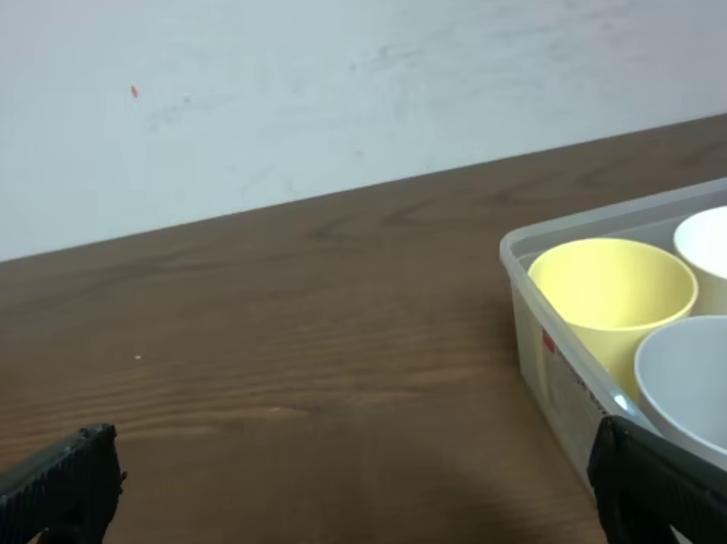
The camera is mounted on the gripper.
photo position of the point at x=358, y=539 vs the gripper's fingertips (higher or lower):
lower
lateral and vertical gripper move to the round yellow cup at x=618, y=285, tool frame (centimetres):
right by 15 and down by 6
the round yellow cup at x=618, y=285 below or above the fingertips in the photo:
above
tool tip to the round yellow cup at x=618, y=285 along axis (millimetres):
174
